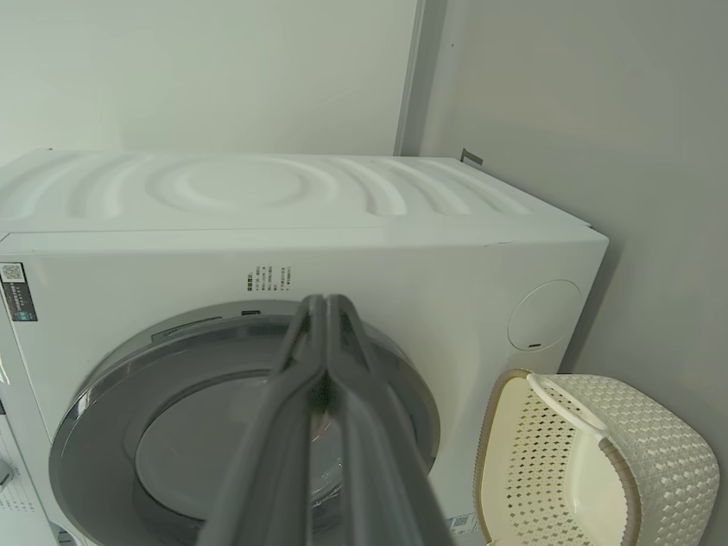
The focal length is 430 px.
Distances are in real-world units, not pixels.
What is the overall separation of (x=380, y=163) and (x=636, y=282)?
0.36 meters

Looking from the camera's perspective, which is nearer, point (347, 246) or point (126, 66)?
point (347, 246)

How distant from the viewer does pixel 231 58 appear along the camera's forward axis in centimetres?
76.7

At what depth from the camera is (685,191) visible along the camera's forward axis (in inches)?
18.02

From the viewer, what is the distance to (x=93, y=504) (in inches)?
15.81

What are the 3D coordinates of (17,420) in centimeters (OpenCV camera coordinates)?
(-35.9, 15.4, 39.4)

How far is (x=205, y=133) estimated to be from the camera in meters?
0.82

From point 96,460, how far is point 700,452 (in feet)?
1.91

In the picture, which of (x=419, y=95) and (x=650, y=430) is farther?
(x=419, y=95)

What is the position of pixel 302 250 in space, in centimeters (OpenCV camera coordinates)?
(-5.9, -2.2, 39.5)

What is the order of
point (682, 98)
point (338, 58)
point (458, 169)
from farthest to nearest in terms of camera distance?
point (338, 58) > point (458, 169) > point (682, 98)

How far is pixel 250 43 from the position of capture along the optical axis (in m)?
0.76

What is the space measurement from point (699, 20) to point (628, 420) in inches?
15.63

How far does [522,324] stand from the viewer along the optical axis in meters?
0.51

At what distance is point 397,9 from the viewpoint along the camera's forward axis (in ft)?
2.64

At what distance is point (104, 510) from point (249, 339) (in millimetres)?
248

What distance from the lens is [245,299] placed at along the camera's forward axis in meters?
0.41

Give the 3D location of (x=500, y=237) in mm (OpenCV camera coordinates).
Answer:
(140, -38, 464)

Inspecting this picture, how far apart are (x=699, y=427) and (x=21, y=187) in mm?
742

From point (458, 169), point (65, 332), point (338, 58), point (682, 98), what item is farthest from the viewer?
point (338, 58)

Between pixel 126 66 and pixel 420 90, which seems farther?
pixel 420 90

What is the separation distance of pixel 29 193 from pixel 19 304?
0.472 ft

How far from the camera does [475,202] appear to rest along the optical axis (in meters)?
0.55
